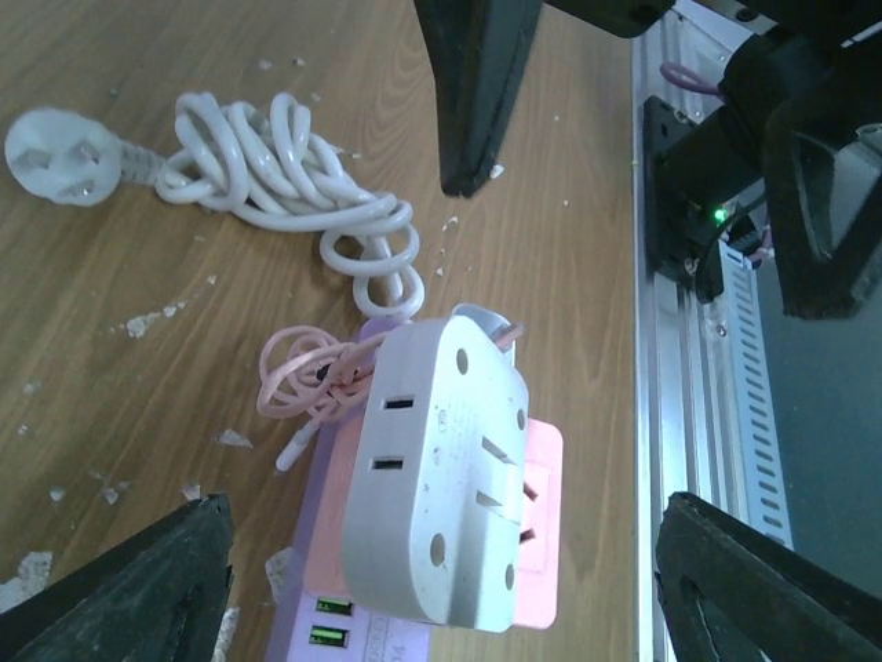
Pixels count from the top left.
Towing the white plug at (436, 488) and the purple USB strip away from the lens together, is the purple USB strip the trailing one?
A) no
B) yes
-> A) no
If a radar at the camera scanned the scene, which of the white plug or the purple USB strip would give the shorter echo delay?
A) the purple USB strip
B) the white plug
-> B) the white plug
